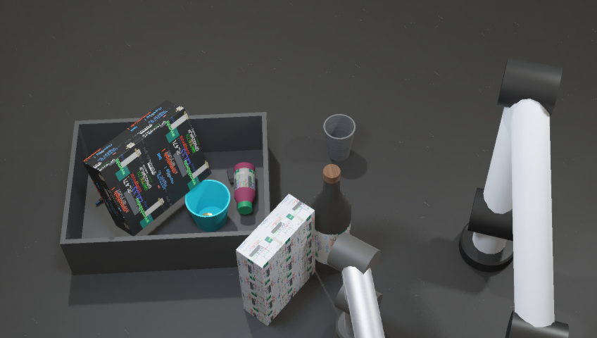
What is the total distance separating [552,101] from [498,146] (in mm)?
147

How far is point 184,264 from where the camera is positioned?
184.0 centimetres

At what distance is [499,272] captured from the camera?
1842mm

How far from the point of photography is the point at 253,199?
6.271 ft

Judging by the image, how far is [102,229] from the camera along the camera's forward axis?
191.2cm

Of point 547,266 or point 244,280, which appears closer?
point 547,266

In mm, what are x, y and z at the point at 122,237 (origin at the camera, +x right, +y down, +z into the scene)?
(-334, 131, 1763)

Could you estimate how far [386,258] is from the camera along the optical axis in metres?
1.87

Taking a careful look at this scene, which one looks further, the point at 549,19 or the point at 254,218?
the point at 549,19

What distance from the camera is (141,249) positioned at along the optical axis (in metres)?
1.79

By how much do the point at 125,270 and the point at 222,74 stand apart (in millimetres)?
551

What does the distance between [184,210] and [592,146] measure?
2.933ft

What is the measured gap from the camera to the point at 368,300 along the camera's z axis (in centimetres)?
144.0

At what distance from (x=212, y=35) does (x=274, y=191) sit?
48.3 cm

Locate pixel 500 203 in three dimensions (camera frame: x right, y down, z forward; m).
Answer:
(0.374, 0.065, 1.716)

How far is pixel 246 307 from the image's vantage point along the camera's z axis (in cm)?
178.6
